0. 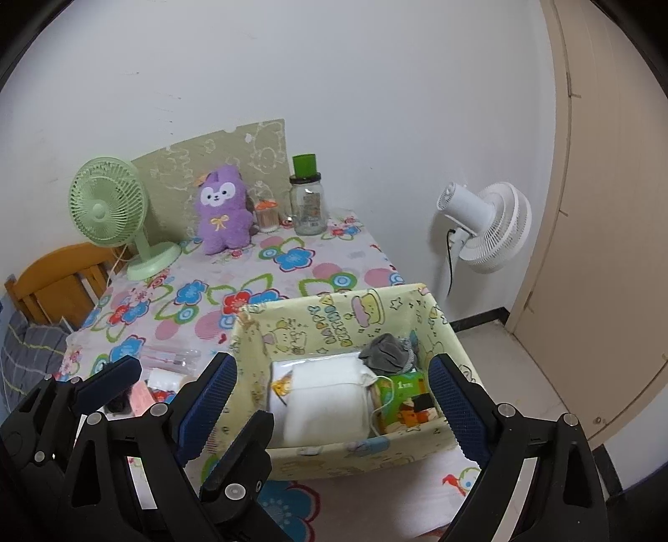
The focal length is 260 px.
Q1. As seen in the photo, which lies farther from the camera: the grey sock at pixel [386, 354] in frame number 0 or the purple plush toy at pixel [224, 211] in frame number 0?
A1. The purple plush toy

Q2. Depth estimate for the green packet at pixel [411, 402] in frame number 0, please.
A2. 21.6 centimeters

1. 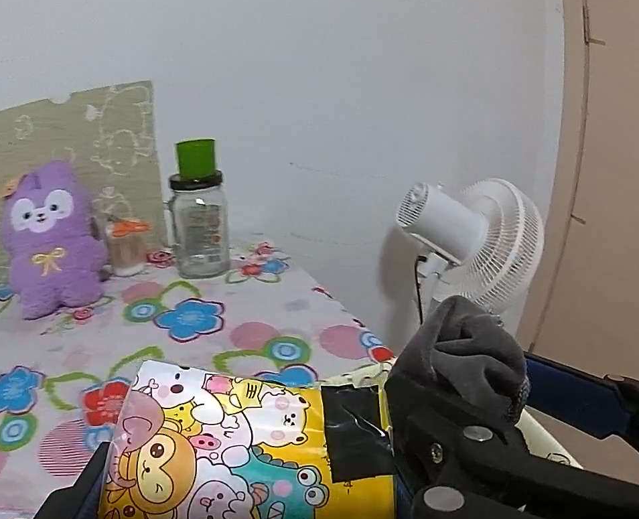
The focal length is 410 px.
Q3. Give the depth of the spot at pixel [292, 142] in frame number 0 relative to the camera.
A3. 58.8 centimeters

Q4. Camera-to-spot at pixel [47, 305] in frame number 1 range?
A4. 44.5 centimeters

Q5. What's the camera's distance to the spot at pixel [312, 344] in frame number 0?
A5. 27.8 centimeters

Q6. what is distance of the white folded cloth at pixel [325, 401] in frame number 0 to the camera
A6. 20.2 centimeters

